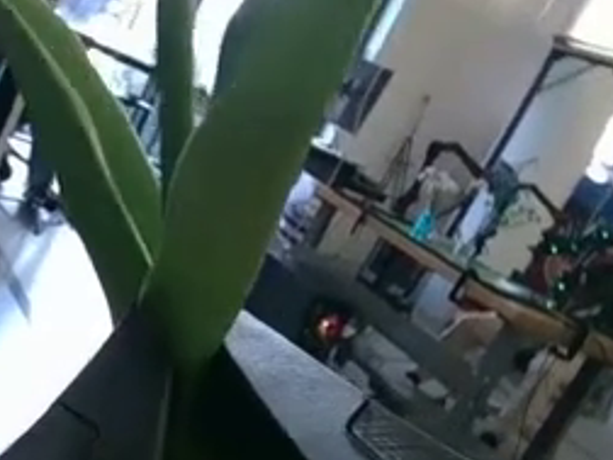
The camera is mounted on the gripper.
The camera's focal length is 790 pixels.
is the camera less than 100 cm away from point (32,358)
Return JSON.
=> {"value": false}
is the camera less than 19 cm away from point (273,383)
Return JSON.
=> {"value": true}
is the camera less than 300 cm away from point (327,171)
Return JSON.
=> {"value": false}
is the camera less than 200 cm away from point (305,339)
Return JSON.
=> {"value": false}
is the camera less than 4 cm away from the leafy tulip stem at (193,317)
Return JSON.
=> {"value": false}
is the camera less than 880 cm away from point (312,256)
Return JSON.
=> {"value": true}
